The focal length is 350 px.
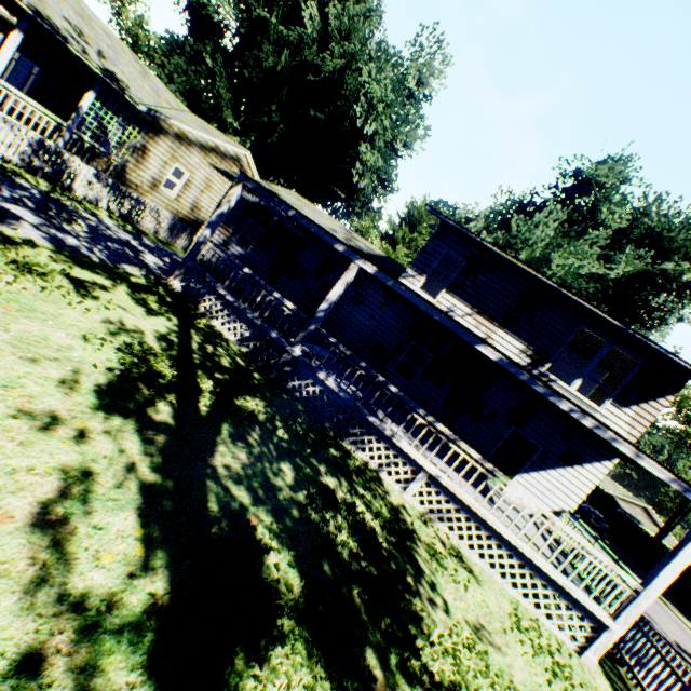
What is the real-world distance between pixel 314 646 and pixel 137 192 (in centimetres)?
2034

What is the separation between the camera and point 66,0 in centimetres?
1384

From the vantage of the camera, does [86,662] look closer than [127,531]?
Yes

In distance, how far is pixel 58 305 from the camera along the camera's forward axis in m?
6.18

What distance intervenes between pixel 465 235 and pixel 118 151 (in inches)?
651

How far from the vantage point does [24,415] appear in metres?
3.81

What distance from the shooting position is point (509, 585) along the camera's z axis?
8.27m

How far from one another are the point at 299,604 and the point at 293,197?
20538 mm

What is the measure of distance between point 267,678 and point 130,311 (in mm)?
7402

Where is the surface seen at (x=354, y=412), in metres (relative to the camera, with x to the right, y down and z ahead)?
(0.26, 1.89, 9.70)

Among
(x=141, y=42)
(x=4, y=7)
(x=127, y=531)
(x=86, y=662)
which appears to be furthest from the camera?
(x=141, y=42)

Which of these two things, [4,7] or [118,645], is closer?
[118,645]

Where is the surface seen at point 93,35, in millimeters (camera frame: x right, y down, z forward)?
(-10512, -12943, 14406)

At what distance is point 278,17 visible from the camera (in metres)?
38.7

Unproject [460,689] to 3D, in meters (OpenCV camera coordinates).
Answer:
(1.51, 4.51, 4.53)

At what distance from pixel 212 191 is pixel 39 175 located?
373 inches

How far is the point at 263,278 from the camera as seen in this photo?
1648cm

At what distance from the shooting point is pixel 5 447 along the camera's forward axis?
11.1 ft

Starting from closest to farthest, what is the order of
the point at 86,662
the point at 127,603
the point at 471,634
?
the point at 86,662 → the point at 127,603 → the point at 471,634

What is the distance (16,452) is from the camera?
3.39 m

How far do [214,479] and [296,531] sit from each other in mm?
1426

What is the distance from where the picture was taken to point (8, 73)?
1769cm
